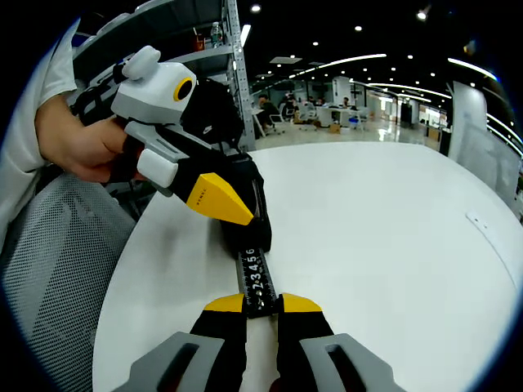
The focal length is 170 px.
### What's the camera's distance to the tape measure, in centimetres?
12.6 cm

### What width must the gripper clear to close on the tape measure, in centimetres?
2.4 cm

